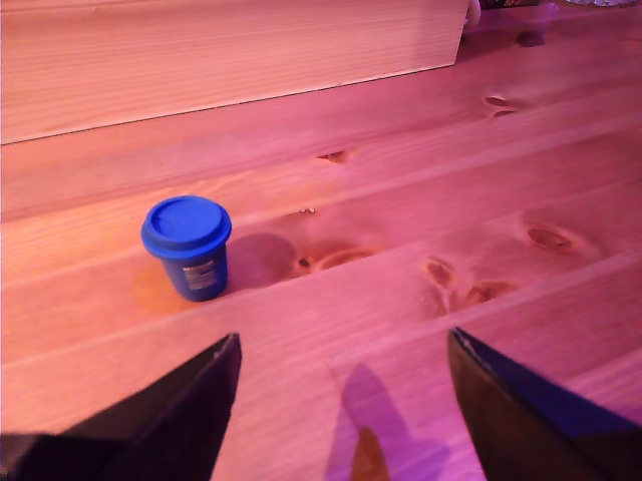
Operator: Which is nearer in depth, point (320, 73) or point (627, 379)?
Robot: point (627, 379)
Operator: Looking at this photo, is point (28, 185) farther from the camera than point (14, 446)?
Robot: Yep.
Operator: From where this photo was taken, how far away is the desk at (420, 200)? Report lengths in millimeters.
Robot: 267
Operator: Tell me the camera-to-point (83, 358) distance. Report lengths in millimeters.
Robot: 189
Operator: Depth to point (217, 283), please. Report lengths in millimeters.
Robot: 207
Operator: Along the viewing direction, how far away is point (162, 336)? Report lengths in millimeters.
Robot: 198
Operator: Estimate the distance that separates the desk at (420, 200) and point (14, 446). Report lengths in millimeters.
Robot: 237
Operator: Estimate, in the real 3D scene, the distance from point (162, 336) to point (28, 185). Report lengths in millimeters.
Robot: 145
